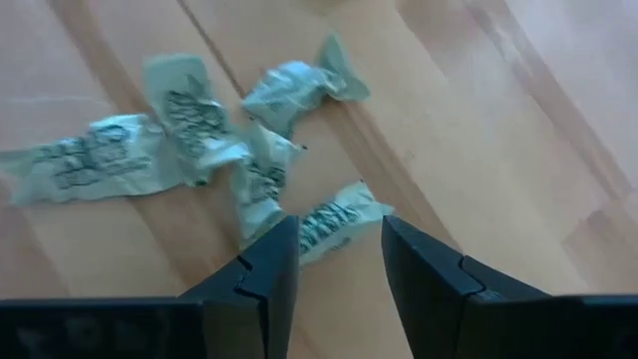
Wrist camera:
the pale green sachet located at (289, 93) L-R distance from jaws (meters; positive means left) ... +0.021
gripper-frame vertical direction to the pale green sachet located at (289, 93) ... up
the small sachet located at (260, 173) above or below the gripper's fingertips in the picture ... above
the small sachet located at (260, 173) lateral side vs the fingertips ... left
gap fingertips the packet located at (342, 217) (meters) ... 0.012
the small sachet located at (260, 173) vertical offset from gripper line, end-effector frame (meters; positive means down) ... -0.015
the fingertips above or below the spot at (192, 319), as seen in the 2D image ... above
